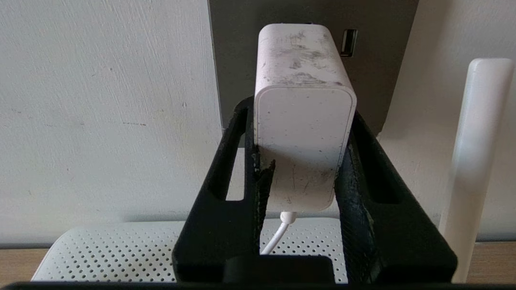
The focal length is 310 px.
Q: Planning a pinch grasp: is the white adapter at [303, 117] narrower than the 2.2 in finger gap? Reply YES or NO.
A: YES
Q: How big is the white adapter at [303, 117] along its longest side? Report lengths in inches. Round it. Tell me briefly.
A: About 3 in.
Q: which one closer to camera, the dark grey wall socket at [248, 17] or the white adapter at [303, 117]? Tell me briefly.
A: The white adapter sits closer.
